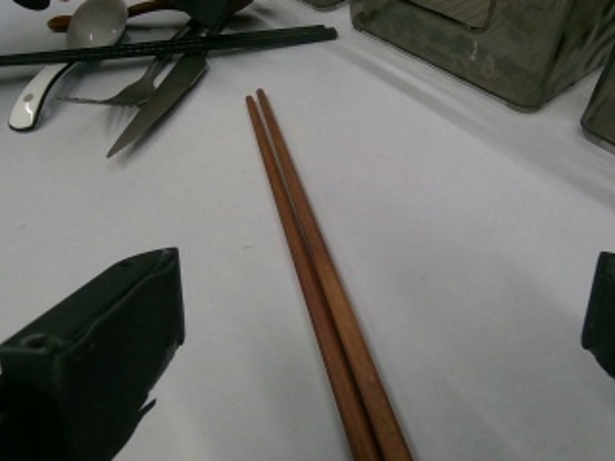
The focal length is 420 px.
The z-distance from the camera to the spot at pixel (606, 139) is 18.0 cm.
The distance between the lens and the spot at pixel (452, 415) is 12.3 cm.
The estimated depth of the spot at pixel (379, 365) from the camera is 13.6 cm.
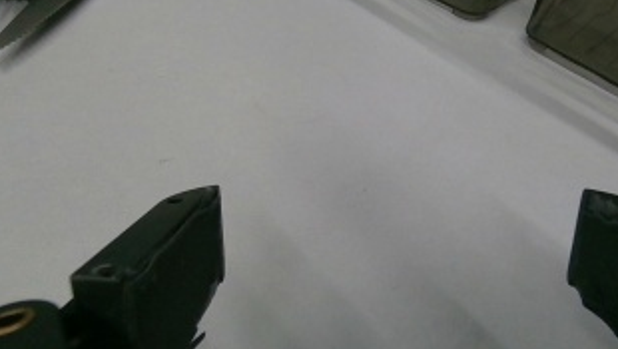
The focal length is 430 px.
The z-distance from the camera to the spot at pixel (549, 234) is 13.1 cm.
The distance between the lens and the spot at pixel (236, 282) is 12.9 cm.
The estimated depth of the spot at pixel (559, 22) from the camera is 17.3 cm.
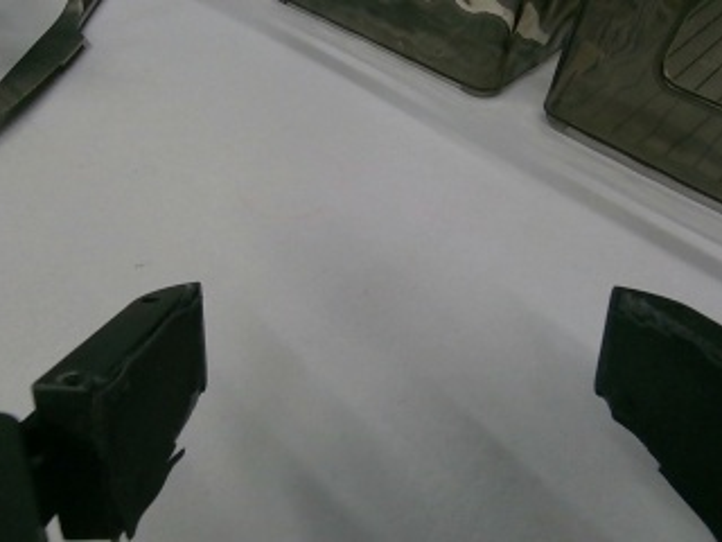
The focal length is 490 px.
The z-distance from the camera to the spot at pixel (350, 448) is 11.9 cm.
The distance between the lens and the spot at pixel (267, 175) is 18.1 cm.
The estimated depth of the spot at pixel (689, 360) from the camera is 7.3 cm.
